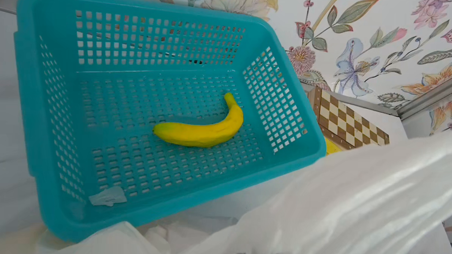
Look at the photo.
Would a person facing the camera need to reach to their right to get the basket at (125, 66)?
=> yes
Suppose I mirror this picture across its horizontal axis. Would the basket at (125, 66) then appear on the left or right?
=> left
